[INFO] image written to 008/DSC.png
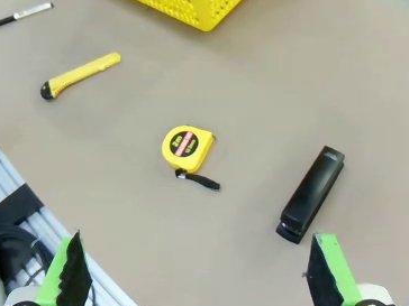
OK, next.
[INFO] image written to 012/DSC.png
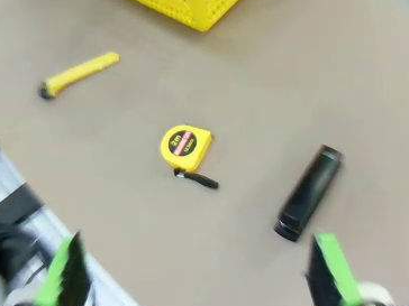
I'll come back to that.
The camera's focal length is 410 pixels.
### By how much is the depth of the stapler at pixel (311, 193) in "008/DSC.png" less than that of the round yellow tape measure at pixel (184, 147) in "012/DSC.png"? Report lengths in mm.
87 millimeters

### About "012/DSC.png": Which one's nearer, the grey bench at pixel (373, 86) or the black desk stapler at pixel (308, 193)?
the black desk stapler

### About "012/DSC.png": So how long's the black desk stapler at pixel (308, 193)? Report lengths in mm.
121 millimeters

